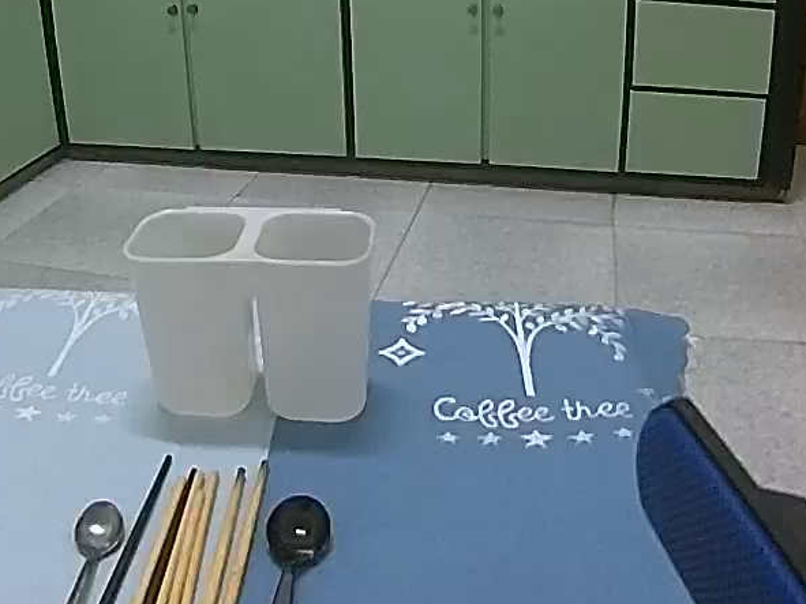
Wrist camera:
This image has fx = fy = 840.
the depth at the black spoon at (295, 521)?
42.8 centimetres
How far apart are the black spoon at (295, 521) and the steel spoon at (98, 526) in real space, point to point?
11.1 centimetres
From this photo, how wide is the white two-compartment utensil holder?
14.2 centimetres
